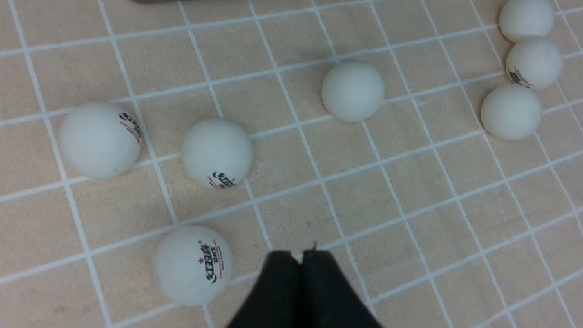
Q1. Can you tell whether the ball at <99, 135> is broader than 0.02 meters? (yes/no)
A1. yes

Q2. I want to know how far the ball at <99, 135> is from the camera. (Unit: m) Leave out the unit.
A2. 0.288

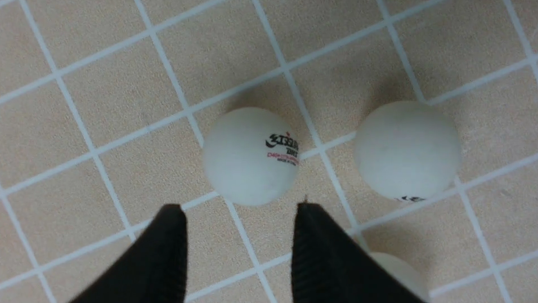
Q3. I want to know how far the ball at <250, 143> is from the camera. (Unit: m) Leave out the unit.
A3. 0.194

